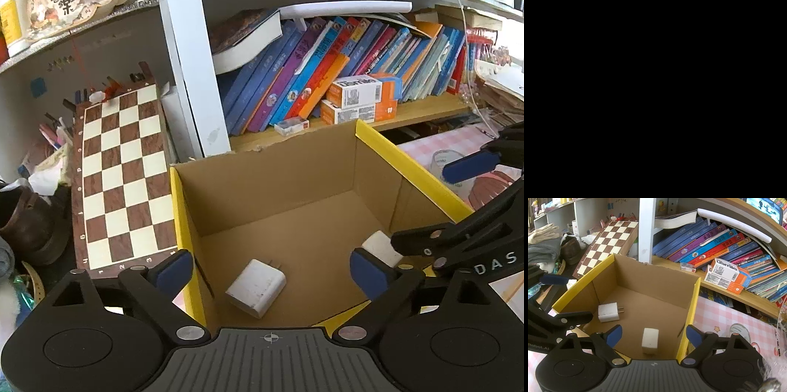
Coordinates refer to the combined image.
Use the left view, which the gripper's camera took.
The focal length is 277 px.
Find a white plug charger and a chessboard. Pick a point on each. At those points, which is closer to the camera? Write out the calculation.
White plug charger: at (255, 288), depth ≈ 26.2 cm
Chessboard: at (123, 174), depth ≈ 31.5 cm
Comparison: 26.2 < 31.5
Closer: white plug charger
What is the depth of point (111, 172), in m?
0.32
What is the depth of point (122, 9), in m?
0.28
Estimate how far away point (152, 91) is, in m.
0.37
